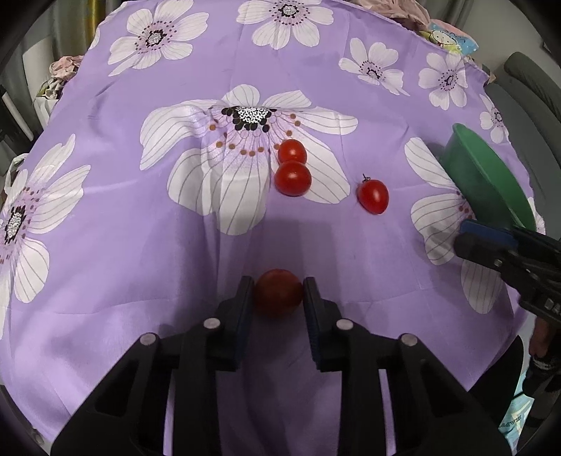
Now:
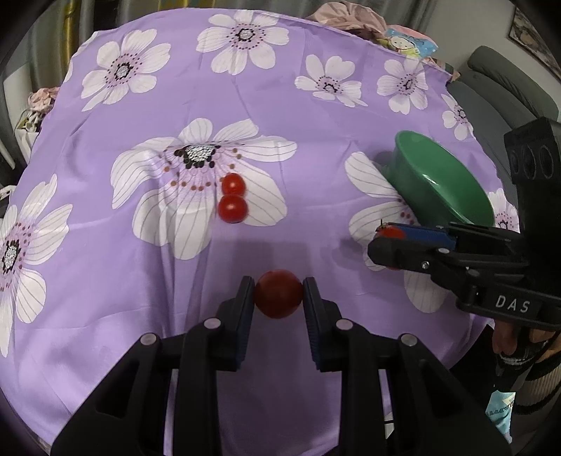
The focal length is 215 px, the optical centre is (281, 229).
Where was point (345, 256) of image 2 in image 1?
[408, 245]
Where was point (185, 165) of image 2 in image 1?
[234, 125]
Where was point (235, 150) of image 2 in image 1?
[293, 116]
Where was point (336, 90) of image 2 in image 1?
[378, 77]
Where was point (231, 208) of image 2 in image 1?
[292, 177]
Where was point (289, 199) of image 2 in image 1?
[351, 177]
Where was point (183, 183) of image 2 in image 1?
[231, 145]
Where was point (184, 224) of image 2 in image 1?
[232, 192]
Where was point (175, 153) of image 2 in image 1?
[223, 112]
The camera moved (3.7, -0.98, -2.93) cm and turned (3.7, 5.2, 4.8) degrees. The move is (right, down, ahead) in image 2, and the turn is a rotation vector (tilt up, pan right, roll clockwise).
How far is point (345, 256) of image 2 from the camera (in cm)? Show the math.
Same point in image 1: (408, 245)
Lens distortion: too large to triangulate
Depth by eye ≈ 20.7 cm
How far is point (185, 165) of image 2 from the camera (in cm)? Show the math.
Same point in image 1: (234, 125)
Lens distortion: too large to triangulate
Depth by eye ≈ 20.8 cm
